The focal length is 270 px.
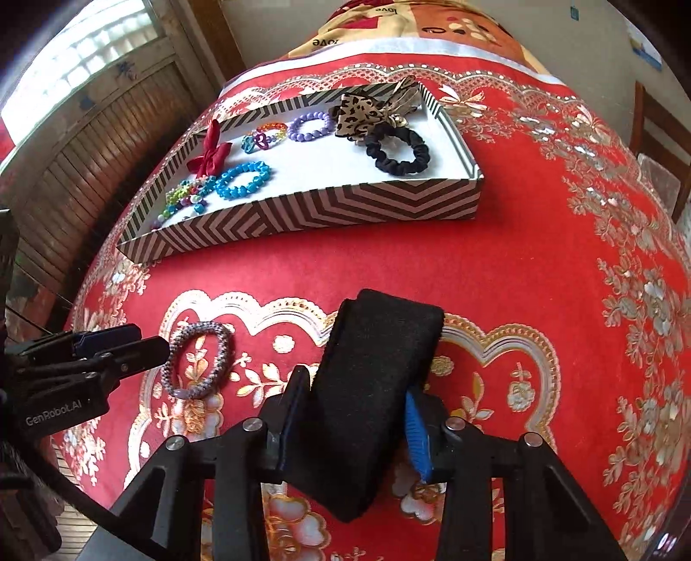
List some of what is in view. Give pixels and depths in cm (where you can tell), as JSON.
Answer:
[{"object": "striped tray", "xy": [345, 207], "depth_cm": 16.3}, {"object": "grey-and-white beaded bracelet", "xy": [225, 352]}, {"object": "wide black fabric band", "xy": [380, 345]}]

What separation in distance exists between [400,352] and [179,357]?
15.6 cm

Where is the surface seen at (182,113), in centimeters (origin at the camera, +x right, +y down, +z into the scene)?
(-45.3, -53.0, 47.8)

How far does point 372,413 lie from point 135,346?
13.9 centimetres

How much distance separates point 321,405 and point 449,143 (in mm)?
220

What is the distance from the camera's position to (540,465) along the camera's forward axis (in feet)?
0.170

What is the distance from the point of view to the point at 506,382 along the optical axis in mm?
119

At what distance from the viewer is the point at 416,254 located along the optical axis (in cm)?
16.4

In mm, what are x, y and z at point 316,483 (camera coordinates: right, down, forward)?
(-13, 76, 96)

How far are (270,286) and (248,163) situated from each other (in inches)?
6.56

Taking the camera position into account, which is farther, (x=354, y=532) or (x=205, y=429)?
(x=205, y=429)

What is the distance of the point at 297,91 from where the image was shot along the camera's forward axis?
32.5cm

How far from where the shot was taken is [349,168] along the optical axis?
21.4 cm

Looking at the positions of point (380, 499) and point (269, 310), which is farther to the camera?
point (269, 310)

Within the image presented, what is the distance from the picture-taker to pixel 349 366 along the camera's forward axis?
0.113 metres

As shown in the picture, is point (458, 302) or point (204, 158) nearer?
point (458, 302)

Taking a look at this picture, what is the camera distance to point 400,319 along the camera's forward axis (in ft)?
0.382

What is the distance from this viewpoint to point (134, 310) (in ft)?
0.653
